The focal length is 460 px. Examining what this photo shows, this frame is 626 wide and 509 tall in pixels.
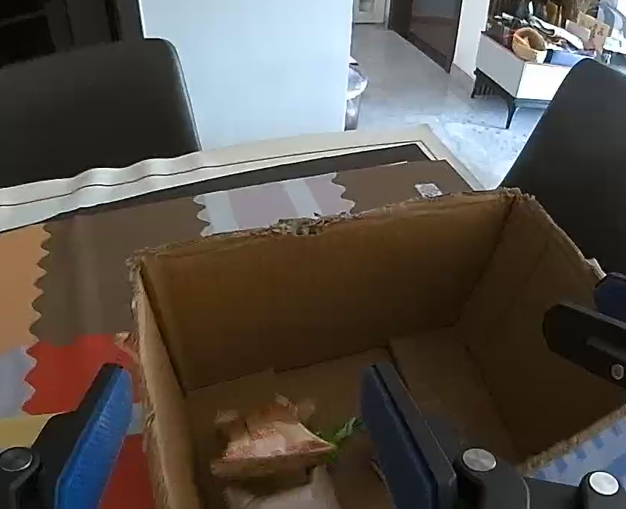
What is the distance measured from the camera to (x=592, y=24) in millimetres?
2001

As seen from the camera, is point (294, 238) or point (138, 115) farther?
point (138, 115)

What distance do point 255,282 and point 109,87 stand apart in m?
0.478

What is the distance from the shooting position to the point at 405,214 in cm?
24.5

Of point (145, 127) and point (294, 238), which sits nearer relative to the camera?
point (294, 238)

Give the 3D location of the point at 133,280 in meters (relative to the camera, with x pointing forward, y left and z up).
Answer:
(0.197, 0.082, -0.012)

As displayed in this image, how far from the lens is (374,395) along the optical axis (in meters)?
0.111

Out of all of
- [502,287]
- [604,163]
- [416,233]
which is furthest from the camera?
[604,163]

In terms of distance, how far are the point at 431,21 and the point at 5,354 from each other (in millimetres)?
3557

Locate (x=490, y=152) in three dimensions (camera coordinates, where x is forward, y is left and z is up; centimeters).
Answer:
(203.4, -86.1, 47.9)

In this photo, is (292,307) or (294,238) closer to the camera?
(294,238)

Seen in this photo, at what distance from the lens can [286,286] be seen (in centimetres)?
25.5

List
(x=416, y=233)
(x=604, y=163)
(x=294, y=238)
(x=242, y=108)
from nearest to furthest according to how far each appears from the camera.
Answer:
(x=294, y=238) → (x=416, y=233) → (x=604, y=163) → (x=242, y=108)

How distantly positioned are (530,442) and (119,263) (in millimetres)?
389

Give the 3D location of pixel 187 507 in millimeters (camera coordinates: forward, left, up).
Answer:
(163, 49, -106)

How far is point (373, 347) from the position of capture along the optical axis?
0.343 meters

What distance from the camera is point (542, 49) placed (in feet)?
6.168

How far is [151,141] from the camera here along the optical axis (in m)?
0.608

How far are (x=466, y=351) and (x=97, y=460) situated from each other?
1.039 feet

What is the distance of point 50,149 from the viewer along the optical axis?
561 millimetres

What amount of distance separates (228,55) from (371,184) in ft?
2.935

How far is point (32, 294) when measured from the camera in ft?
1.218

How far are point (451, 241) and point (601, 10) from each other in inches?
113.88
